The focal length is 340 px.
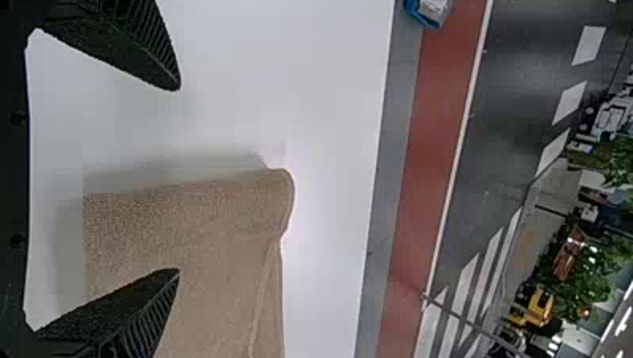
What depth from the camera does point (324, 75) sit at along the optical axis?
37.0 centimetres

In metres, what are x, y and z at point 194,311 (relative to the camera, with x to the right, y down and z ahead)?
(-0.114, 0.124, 0.319)

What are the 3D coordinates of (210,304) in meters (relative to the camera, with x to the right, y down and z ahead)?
(-0.103, 0.122, 0.331)

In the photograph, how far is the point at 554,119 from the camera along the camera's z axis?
5.459 meters

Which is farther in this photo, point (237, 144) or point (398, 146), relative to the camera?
point (398, 146)

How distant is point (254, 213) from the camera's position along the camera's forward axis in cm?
32.0

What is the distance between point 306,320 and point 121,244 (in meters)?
0.325

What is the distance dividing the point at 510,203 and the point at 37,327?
5.688 m

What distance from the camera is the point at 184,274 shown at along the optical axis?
297 mm

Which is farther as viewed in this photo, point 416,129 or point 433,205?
point 433,205

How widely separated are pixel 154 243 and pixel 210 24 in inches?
6.99

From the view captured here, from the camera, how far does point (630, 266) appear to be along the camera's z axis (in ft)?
25.287

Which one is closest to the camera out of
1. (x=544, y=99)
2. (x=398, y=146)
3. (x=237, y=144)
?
(x=237, y=144)

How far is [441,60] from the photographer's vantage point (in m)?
2.233

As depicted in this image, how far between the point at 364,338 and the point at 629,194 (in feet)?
25.895

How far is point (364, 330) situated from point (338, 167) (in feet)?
8.404

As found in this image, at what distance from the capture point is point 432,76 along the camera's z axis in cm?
220.6

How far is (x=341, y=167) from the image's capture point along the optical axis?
444 millimetres

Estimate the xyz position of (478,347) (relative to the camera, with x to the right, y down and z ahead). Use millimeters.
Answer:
(3208, 3353, 6745)

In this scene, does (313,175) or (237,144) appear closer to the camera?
(237,144)

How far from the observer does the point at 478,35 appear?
8.218 feet

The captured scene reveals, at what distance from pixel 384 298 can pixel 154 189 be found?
2770mm

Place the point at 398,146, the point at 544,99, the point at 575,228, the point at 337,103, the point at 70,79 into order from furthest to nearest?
1. the point at 575,228
2. the point at 544,99
3. the point at 398,146
4. the point at 337,103
5. the point at 70,79
